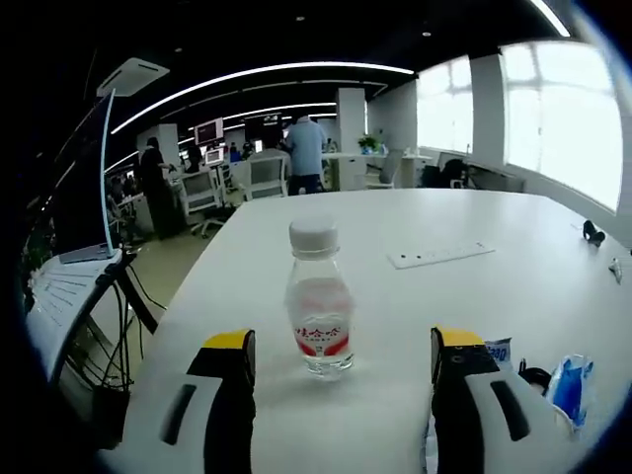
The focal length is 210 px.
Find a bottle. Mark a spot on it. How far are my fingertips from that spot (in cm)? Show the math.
Where the fingertips would meet: pixel (332, 323), depth ≈ 12.4 cm
Bottle: pixel (319, 301), depth ≈ 14.2 cm
Ahead = object depth - fingertip depth = 14.2 - 12.4 = 1.8 cm
Right of the fingertips ≈ -0.9 cm
Down from the fingertips ≈ -1.0 cm
Total distance = sqrt(ahead^2 + right^2 + down^2) = sqrt(1.8^2 + (-0.9)^2 + (-1.0)^2) = 2.2 cm
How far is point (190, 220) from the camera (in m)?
2.58
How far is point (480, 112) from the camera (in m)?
2.01
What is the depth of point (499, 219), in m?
0.60
